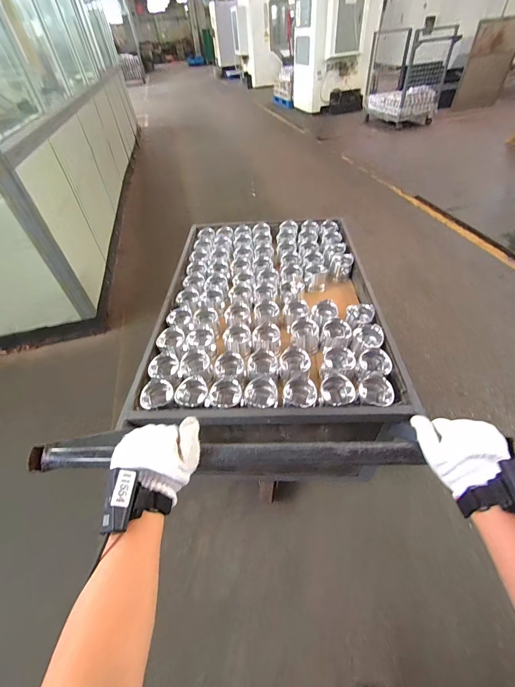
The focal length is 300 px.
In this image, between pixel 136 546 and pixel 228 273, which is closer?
pixel 136 546

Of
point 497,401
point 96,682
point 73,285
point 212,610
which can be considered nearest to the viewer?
point 96,682

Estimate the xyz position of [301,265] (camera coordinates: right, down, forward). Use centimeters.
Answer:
(17.9, -32.0, 123.4)

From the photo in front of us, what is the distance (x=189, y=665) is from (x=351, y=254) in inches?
60.51

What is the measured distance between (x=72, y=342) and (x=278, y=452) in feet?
5.96

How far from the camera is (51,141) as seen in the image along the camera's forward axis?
189.7cm

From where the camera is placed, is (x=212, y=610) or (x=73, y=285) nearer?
(x=212, y=610)

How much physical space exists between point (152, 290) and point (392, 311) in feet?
6.00

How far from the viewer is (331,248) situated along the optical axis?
4.389ft

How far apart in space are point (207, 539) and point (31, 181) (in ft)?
6.11

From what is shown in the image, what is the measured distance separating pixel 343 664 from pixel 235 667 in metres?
0.33

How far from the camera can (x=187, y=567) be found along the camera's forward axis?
1.10 m

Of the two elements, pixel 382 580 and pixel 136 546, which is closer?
pixel 136 546

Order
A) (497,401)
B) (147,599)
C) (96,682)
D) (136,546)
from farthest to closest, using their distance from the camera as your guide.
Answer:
(497,401) → (136,546) → (147,599) → (96,682)

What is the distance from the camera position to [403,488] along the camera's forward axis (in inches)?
47.10

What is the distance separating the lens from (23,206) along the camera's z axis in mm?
1441

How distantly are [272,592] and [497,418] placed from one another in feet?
4.19

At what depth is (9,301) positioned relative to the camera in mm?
1869

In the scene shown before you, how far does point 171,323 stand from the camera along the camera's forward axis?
1.02m

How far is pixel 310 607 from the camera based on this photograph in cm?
103.3

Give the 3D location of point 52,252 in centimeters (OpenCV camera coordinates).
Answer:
(-110.0, -48.7, 161.2)

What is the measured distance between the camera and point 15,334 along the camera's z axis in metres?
1.96

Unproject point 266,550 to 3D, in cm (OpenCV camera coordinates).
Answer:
(3.4, 79.7, 115.8)
